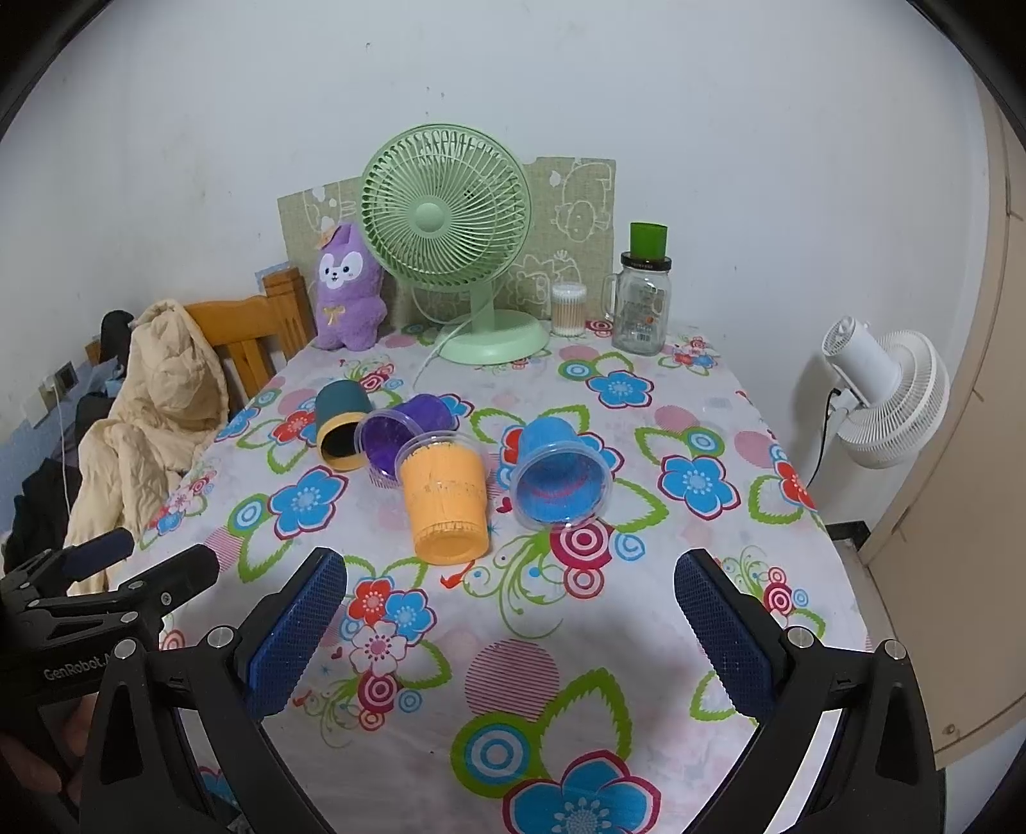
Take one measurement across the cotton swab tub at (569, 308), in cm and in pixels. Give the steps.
Actual size: about 8.7 cm
Opposite edges: (569, 281), (569, 337)
Size in the image = 337 - 281 = 56 px
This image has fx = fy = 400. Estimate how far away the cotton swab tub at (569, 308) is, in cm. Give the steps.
Distance = focal length * actual size / size in the image = 400 * 8.7 / 56 = 62.1 cm
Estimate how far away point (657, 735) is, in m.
0.172
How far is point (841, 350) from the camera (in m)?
0.476
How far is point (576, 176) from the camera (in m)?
0.515
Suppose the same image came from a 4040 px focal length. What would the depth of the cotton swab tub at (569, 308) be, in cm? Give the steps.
Distance = focal length * actual size / size in the image = 4040 * 8.7 / 56 = 627.6 cm
